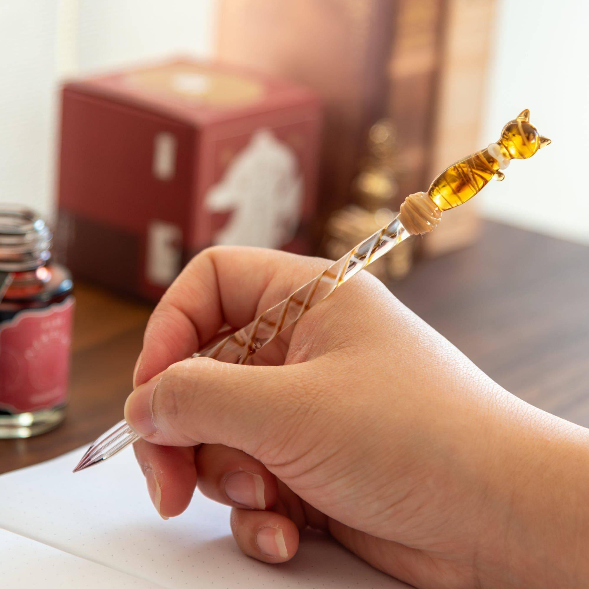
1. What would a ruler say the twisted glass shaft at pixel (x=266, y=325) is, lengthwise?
108 millimeters
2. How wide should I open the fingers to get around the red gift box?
72 millimeters
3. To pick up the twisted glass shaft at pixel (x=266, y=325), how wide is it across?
7 millimeters
